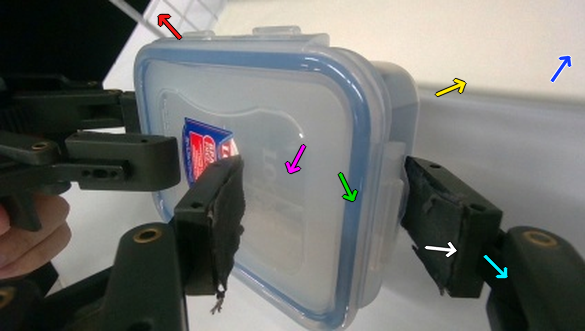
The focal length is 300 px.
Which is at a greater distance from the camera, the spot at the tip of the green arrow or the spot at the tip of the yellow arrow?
the spot at the tip of the yellow arrow
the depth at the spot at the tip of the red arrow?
0.423 meters
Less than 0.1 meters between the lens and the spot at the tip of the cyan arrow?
yes
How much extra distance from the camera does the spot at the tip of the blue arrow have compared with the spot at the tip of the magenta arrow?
0.051 meters
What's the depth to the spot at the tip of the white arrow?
0.072 meters
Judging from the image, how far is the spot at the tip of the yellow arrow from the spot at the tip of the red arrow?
0.419 meters
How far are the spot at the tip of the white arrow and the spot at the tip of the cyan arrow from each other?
0.011 meters
